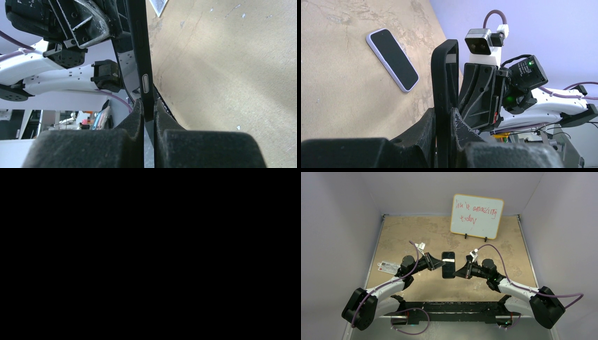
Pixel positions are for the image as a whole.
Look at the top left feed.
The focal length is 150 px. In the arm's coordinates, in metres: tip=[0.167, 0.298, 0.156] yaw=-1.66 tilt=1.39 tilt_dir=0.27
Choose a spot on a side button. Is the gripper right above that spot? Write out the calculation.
Side button: at (146, 83)
Going straight down, the gripper lands at: (241, 109)
Gap right in the picture ≈ 0.037 m (as if seen from straight overhead; perspective puts the point's pixel left of the landing spot)
Gap up in the picture ≈ 0.006 m
Picture right, in the arm's axes = (cos(yaw), sin(yaw)) = (cos(-1.66), sin(-1.66)) = (-0.089, -0.996)
Picture up, in the arm's axes = (-sin(yaw), cos(yaw)) = (0.996, -0.089)
Move = gap right * picture right + gap up * picture up = 0.037 * (-0.089, -0.996) + 0.006 * (0.996, -0.089) = (0.003, -0.037) m
Goal = tip + move = (0.167, 0.298) + (0.003, -0.037) = (0.170, 0.261) m
Length of the move = sqrt(0.003^2 + (-0.037)^2) = 0.037 m
Lined up (within 0.02 m)? 0.037 >= 0.02, so no
